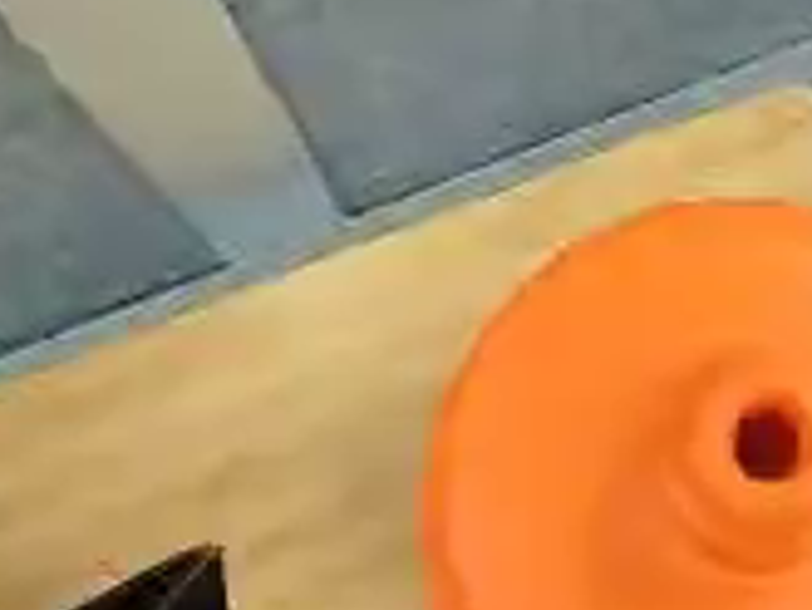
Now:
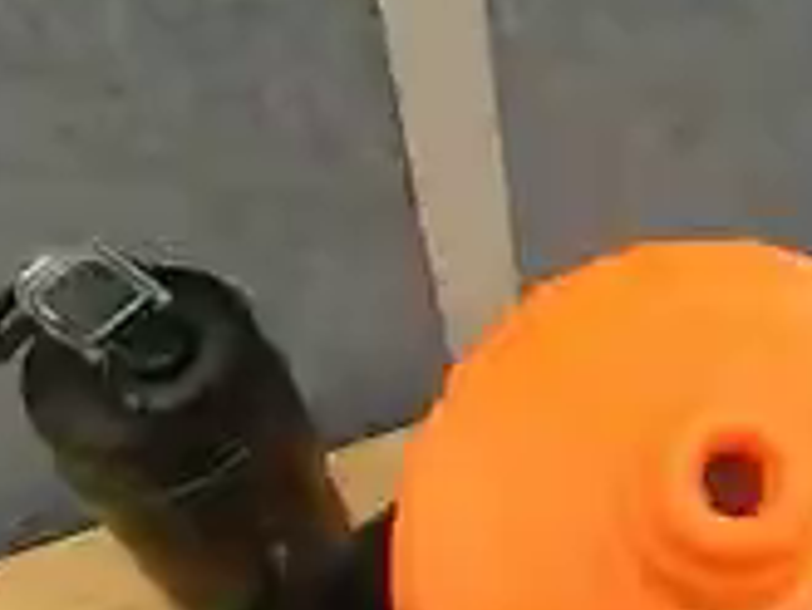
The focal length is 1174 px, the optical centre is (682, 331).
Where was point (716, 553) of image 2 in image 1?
moved
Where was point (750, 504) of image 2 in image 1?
moved
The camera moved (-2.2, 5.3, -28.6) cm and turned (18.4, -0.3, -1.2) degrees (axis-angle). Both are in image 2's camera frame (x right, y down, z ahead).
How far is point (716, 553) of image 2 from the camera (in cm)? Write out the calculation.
Same point in image 1: it moved, so can't triangulate
Estimated depth ~ 10.2 cm
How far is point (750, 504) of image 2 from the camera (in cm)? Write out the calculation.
Same point in image 1: it moved, so can't triangulate
Estimated depth ~ 11.0 cm
